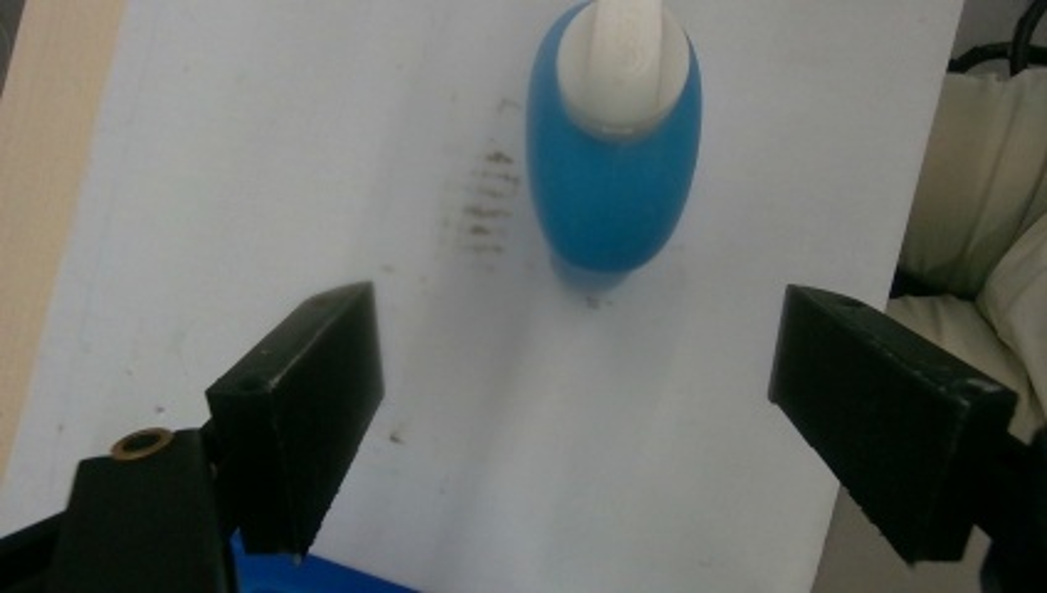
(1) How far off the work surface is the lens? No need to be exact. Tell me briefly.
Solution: The camera is at 32 cm.
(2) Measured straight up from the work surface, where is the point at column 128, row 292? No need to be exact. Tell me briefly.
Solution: It's 0 cm up.
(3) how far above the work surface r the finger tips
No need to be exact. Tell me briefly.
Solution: The tips are 21 cm up.
